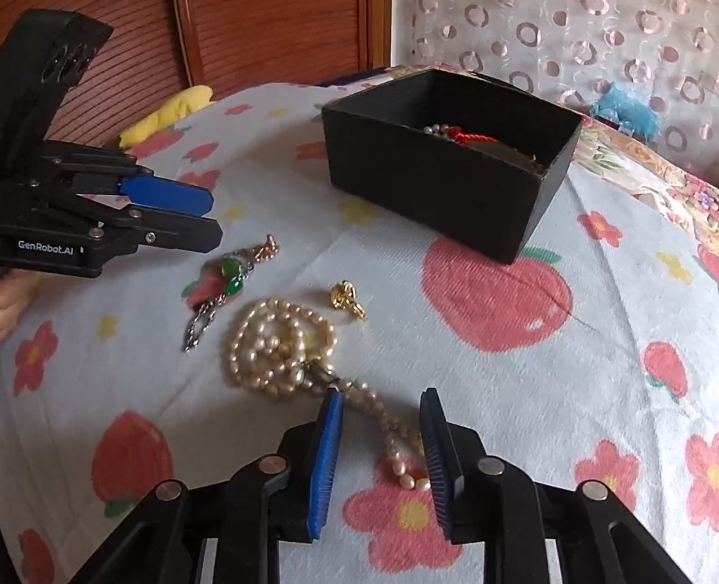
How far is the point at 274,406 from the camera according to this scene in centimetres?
12.8

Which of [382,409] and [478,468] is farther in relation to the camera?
[382,409]

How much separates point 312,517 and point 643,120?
2032 millimetres

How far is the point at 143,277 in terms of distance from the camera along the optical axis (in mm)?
180

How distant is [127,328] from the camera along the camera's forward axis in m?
0.156

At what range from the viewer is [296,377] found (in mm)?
132

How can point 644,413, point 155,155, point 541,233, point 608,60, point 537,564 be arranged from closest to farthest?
1. point 537,564
2. point 644,413
3. point 541,233
4. point 155,155
5. point 608,60

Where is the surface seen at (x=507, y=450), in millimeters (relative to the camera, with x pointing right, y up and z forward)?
(54, -58, 110)

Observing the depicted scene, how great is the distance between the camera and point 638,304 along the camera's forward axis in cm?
14.7

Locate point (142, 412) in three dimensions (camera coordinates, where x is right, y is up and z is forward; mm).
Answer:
(-98, -52, 127)

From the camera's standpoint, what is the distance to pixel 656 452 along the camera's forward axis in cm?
9.7

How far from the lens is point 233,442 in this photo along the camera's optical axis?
0.119 meters

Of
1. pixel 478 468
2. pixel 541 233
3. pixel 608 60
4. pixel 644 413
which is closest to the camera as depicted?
pixel 478 468

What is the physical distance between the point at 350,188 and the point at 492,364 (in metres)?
0.135

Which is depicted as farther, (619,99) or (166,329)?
(619,99)

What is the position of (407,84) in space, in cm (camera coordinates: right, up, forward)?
(3.2, 15.2, 21.9)

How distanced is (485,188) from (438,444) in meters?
0.113

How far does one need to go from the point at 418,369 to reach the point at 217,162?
9.27 inches

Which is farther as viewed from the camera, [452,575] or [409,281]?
[409,281]

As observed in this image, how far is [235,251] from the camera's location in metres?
0.186

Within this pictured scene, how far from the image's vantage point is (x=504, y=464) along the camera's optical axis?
0.072 metres

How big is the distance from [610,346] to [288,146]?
0.266m

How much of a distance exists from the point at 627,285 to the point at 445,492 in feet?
0.550
